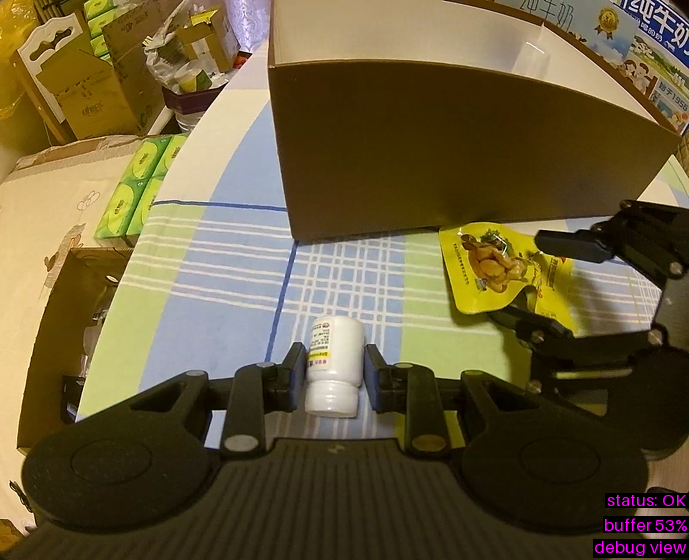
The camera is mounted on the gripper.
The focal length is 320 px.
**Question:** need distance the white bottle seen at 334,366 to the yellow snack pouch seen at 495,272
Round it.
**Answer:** Somewhere around 11cm.

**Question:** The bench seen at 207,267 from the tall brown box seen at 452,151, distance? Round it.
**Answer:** ~16cm

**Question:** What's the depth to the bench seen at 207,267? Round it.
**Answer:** It's 20cm away.

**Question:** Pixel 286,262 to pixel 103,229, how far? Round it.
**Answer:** I get 44cm.

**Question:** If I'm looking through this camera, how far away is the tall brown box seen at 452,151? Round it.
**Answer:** Close to 15cm.

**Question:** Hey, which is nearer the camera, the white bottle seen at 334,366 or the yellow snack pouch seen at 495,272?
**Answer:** The white bottle is nearer the lens.

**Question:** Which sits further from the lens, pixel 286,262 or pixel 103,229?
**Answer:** Pixel 103,229 is deeper.

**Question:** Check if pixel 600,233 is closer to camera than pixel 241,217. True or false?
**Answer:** True.

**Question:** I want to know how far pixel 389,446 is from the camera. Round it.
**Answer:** Close to 6cm.

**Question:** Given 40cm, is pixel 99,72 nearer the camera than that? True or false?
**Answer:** False.

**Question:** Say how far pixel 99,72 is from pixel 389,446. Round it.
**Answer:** Around 101cm, point to point.

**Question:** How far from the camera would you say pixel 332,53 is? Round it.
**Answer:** About 30cm.

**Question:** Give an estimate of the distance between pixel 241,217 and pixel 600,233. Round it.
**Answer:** Somewhere around 23cm.

